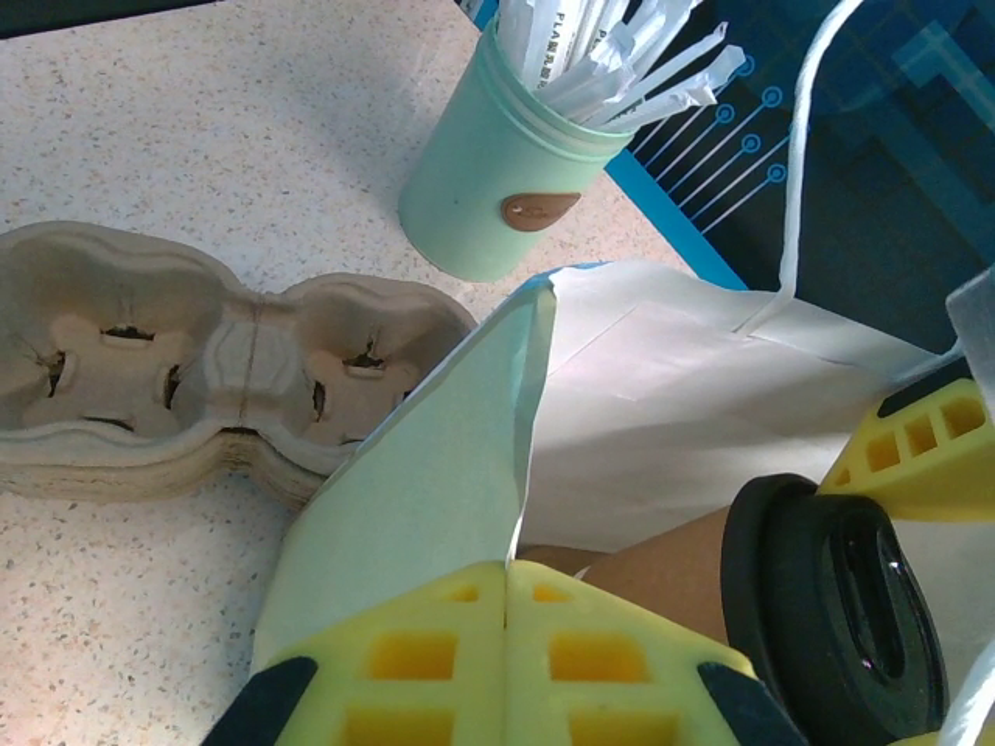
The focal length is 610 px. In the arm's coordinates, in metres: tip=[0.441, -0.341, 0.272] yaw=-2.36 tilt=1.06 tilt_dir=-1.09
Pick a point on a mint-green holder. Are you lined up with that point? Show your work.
Mint-green holder: at (490, 179)
Where the gripper would land if it went straight down: (259, 668)
Offset right in the picture ~ 0.068 m
Offset up in the picture ~ 0.267 m
Picture right, in the arm's axes = (cos(yaw), sin(yaw)) = (cos(-2.36), sin(-2.36)) = (-0.710, -0.704)
Picture up, in the arm's axes = (-sin(yaw), cos(yaw)) = (0.704, -0.710)
Move = offset right * picture right + offset up * picture up = 0.068 * (-0.710, -0.704) + 0.267 * (0.704, -0.710) = (0.140, -0.237) m
Goal = tip + move = (0.441, -0.341) + (0.140, -0.237) = (0.581, -0.578) m
Distance to move = sqrt(0.140**2 + (-0.237)**2) = 0.275 m
Lined up (within 0.02 m)? 0.275 >= 0.02, so no
